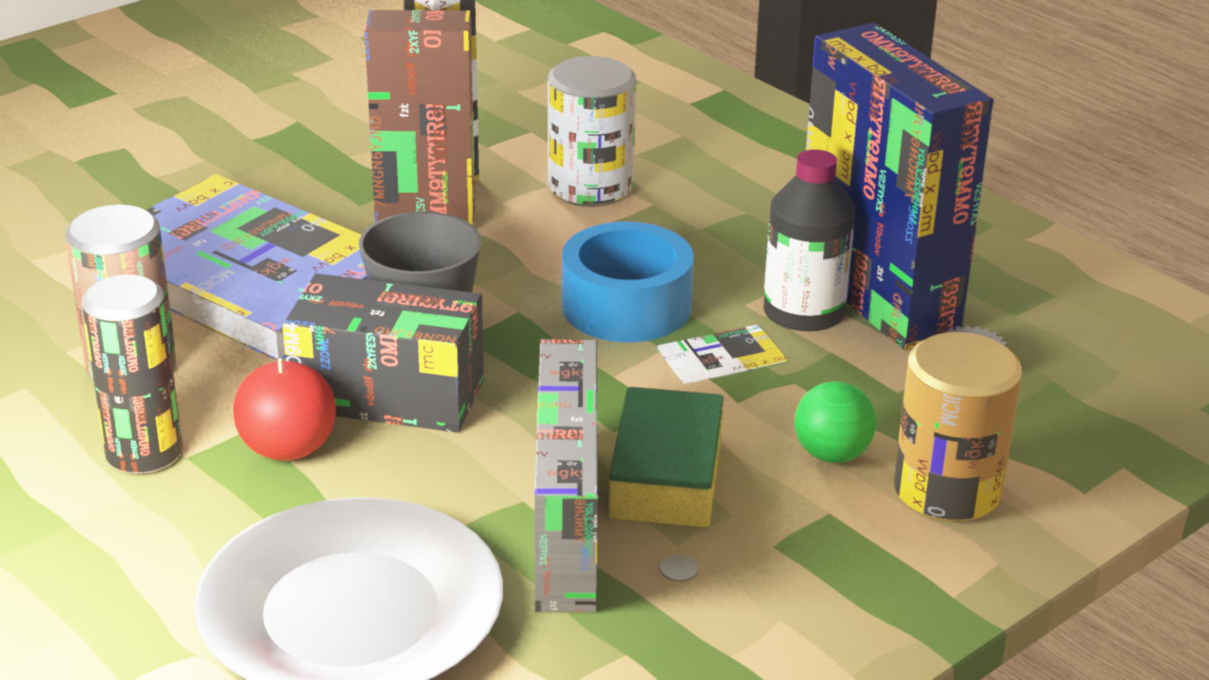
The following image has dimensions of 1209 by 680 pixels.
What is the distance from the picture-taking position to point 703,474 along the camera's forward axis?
51.32 inches

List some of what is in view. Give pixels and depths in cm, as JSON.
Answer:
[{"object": "bottle", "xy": [809, 247], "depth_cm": 148.1}, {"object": "coin", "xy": [679, 568], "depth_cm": 127.9}]

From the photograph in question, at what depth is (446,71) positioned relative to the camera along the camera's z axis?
5.117 feet

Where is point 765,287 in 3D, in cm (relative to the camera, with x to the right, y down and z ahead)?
(12.6, -4.1, 153.4)

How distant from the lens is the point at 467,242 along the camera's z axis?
150.0 centimetres

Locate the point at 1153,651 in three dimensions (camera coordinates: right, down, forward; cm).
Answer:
(67.0, 38.0, 240.1)

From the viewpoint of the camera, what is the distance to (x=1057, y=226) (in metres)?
1.67

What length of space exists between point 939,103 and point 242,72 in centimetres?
76.7

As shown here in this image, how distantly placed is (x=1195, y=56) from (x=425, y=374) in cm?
282.8

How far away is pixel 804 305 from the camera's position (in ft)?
4.95

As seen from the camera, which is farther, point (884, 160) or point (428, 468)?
point (884, 160)

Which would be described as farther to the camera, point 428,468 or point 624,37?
point 624,37

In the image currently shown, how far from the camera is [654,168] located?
5.708 feet

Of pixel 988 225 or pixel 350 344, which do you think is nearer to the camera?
pixel 350 344

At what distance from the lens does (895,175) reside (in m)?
1.45

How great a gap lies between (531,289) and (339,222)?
0.636ft

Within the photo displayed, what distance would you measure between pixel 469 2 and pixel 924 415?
0.57 meters

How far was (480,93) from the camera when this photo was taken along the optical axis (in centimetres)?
185.9
